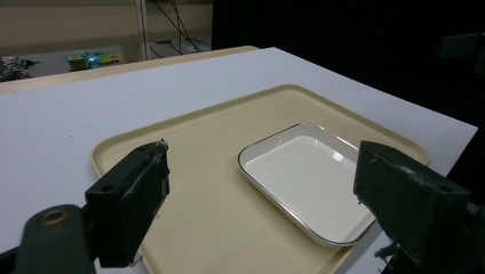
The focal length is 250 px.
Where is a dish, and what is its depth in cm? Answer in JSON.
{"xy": [307, 171], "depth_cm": 30.9}
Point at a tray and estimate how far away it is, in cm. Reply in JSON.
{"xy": [189, 171], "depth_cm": 28.9}
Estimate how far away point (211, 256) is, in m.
0.213
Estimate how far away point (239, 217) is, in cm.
24.7
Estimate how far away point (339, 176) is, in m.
0.308
